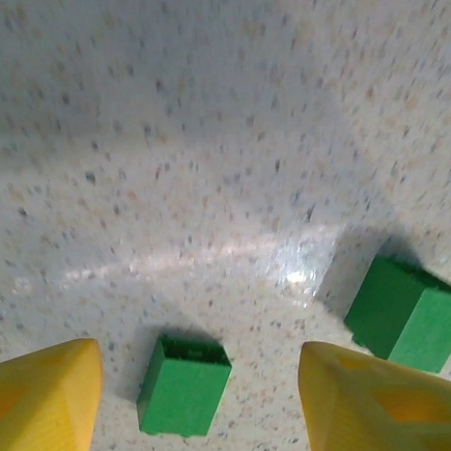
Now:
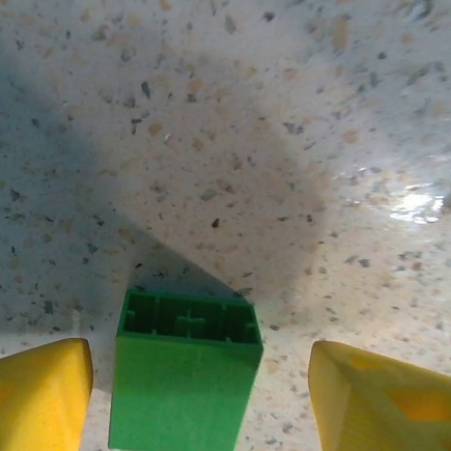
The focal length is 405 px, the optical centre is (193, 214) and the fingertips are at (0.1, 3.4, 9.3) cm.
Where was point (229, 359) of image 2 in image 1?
[215, 373]
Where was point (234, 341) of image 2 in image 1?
[218, 364]
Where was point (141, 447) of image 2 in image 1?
[159, 429]
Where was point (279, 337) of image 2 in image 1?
[234, 365]
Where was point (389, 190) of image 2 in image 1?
[291, 290]
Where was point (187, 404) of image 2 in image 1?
[189, 401]
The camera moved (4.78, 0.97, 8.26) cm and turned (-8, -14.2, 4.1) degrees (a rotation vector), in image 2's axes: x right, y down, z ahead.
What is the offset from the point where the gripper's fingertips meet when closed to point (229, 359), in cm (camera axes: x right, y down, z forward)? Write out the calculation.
In image 1: (215, 373)
Lens distortion: small
Without the rotation = (215, 373) rotated by (8, 14.2, -4.1) degrees = (326, 311)
Disparity in x = 326 - 229 = 97 px
Pixels from centre = 326 - 193 = 133 px
Depth = (focal length * move right - pixels from centre * move ahead) / disparity = (405 * 4.78 - 133 * 8.26) / 97 = (1935.9 - 1098.58) / 97 = 837.32 / 97 = 8.6 cm
Right of the camera = (x - centre x) * depth / focal length = (229 - 193) * 8.6 / 405 = 0.8 cm
Down from the camera = (y - centre y) * depth / focal length = (359 - 214) * 8.6 / 405 = 3.1 cm
From the fingertips = (right, down, depth) - fingertips = (0.8, 3.1, 8.6) - (0.1, 3.4, 9.3) = (0.7, -0.3, -0.7) cm
Between the fingers? yes
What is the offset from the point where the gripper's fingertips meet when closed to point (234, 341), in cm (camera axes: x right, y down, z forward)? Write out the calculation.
In image 1: (218, 364)
Lens distortion: small
Without the rotation = (218, 364) rotated by (8, 14.2, -4.1) degrees = (328, 302)
Disparity in x = 328 - 234 = 94 px
Pixels from centre = 328 - 193 = 135 px
Depth = (focal length * move right - pixels from centre * move ahead) / disparity = (405 * 4.78 - 135 * 8.26) / 94 = (1935.9 - 1115.1) / 94 = 820.8 / 94 = 8.7 cm
Right of the camera = (x - centre x) * depth / focal length = (234 - 193) * 8.7 / 405 = 0.9 cm
Down from the camera = (y - centre y) * depth / focal length = (341 - 214) * 8.7 / 405 = 2.7 cm
From the fingertips = (right, down, depth) - fingertips = (0.9, 2.7, 8.7) - (0.1, 3.4, 9.3) = (0.8, -0.7, -0.6) cm
Between the fingers? yes
